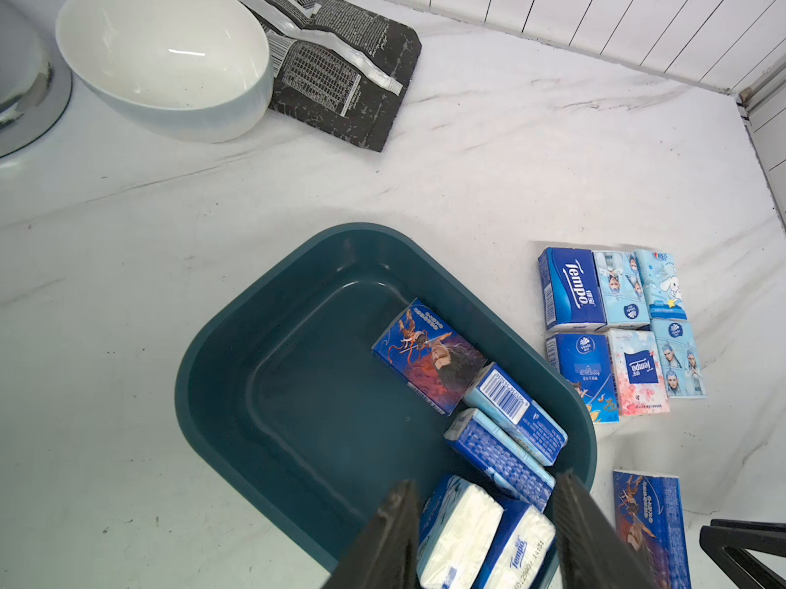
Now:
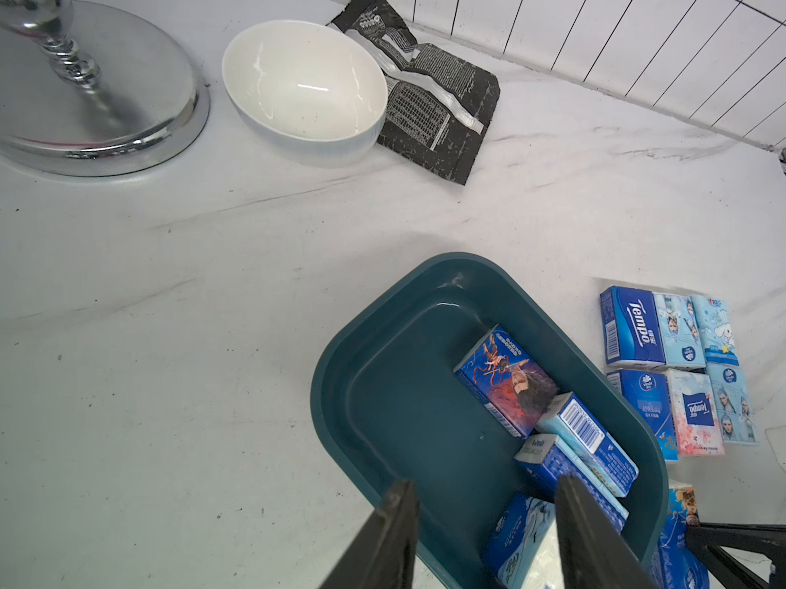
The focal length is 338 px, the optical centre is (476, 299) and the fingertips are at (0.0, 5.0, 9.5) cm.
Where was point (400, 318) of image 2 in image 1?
[308, 300]
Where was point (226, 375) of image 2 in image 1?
[107, 380]
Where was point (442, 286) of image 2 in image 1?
[353, 262]
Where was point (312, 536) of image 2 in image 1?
[216, 539]
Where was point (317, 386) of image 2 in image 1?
[184, 381]
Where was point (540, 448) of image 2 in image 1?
[461, 424]
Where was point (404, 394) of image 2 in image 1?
[316, 381]
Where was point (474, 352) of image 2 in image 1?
[389, 330]
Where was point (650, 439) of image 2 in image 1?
[579, 404]
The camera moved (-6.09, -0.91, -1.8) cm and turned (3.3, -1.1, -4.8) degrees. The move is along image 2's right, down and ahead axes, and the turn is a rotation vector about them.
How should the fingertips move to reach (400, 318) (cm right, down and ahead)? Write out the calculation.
In image 1: (308, 300)
Lens distortion: small
Corrected for the turn = (308, 300) rotated by (-3.3, 1.1, 4.8) degrees = (316, 306)
Shift in x = 316 − 400 = -84 px
Pixels from centre = 316 − 476 = -160 px
Depth = (focal length × move right − pixels from centre × move ahead) ÷ shift = (338 × (-6.09) − (-160) × (-1.8)) ÷ (-84) = (-2058.42 − 288) ÷ (-84) = -2346.42 ÷ (-84) = 27.9 cm
Right of the camera ≈ -6.4 cm
Down from the camera ≈ 1.4 cm
Offset = (right, down, depth) − fingertips = (-6.4, 1.4, 27.9) − (0.0, 5.0, 9.5) = (-6.4, -3.6, 18.4) cm
Between the fingers? no
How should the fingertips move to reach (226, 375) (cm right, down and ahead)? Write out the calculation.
In image 1: (107, 380)
Lens distortion: small
Corrected for the turn = (107, 380) rotated by (-3.3, 1.1, 4.8) degrees = (110, 368)
Shift in x = 110 − 226 = -116 px
Pixels from centre = 110 − 476 = -366 px
Depth = (focal length × move right − pixels from centre × move ahead) ÷ shift = (338 × (-6.09) − (-366) × (-1.8)) ÷ (-116) = (-2058.42 − 658.8) ÷ (-116) = -2717.22 ÷ (-116) = 23.4 cm
Right of the camera ≈ -17.5 cm
Down from the camera ≈ 4.9 cm
Offset = (right, down, depth) − fingertips = (-17.5, 4.9, 23.4) − (0.0, 5.0, 9.5) = (-17.5, -0.1, 13.9) cm
Between the fingers? no
